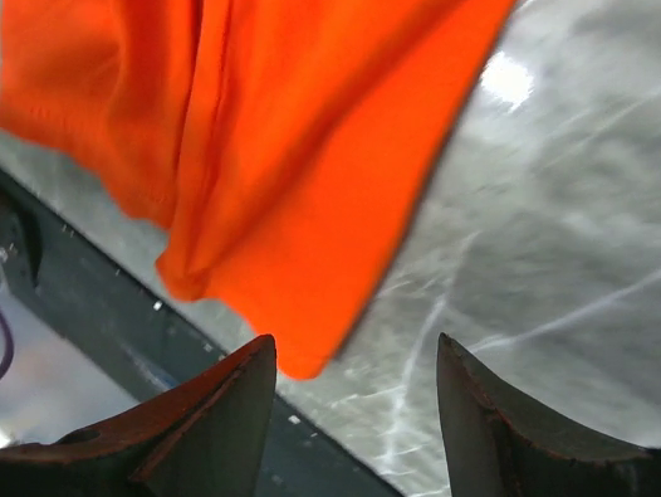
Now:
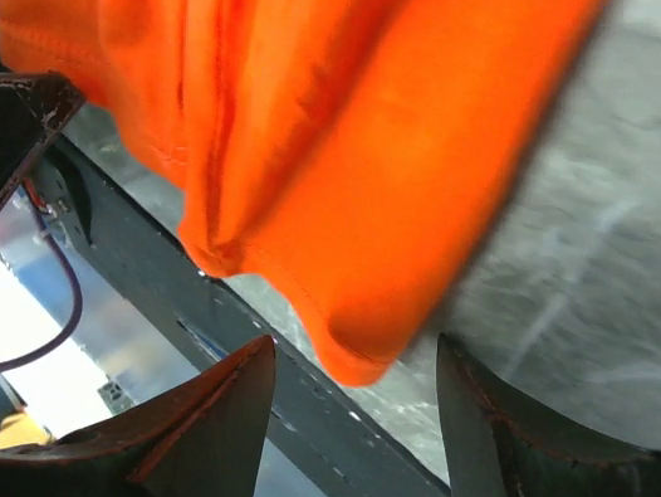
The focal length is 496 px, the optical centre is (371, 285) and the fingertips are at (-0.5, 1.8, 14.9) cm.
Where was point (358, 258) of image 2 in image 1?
[307, 277]
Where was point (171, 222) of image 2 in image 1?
[141, 259]
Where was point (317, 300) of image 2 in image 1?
[272, 312]
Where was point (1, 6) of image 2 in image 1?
[6, 86]
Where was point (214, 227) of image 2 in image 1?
[190, 258]
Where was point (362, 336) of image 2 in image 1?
[308, 336]
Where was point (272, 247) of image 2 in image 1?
[236, 273]
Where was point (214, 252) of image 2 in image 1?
[187, 279]
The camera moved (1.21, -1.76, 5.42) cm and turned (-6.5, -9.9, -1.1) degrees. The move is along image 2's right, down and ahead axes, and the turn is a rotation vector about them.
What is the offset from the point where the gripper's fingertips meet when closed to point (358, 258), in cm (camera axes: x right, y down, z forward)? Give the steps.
Match in image 1: (307, 277)
Lens distortion: small
Corrected for the turn = (307, 277) rotated by (6.5, 9.9, 1.1) degrees = (394, 220)
Shift in y = 220 − 258 = -38 px
Pixels from centre = 220 − 285 = -65 px
Depth = (focal length × move down − pixels from centre × move ahead) / shift = (496 × (-1.76) − (-65) × 5.42) / (-38) = (-872.96 − (-352.3)) / (-38) = -520.66 / (-38) = 13.7 cm
Right of the camera = (x − centre x) × depth / focal length = (358 − 371) × 13.7 / 496 = -0.4 cm
Down from the camera = (y − centre y) × depth / focal length = (258 − 285) × 13.7 / 496 = -0.7 cm
From the fingertips = (right, down, depth) − fingertips = (-0.4, -0.7, 13.7) − (-0.5, 1.8, 14.9) = (0.1, -2.5, -1.2) cm
Is that point where the fingertips would close? no
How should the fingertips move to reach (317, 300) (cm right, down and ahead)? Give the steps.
Match in image 1: (272, 312)
Lens distortion: small
Corrected for the turn = (272, 312) rotated by (6.5, 9.9, 1.1) degrees = (359, 254)
Shift in y = 254 − 300 = -46 px
Pixels from centre = 254 − 285 = -31 px
Depth = (focal length × move down − pixels from centre × move ahead) / shift = (496 × (-1.76) − (-31) × 5.42) / (-46) = (-872.96 − (-168.02)) / (-46) = -704.94 / (-46) = 15.3 cm
Right of the camera = (x − centre x) × depth / focal length = (317 − 371) × 15.3 / 496 = -1.7 cm
Down from the camera = (y − centre y) × depth / focal length = (300 − 285) × 15.3 / 496 = 0.5 cm
From the fingertips = (right, down, depth) − fingertips = (-1.7, 0.5, 15.3) − (-0.5, 1.8, 14.9) = (-1.2, -1.3, 0.4) cm
Is that point where the fingertips would close? maybe
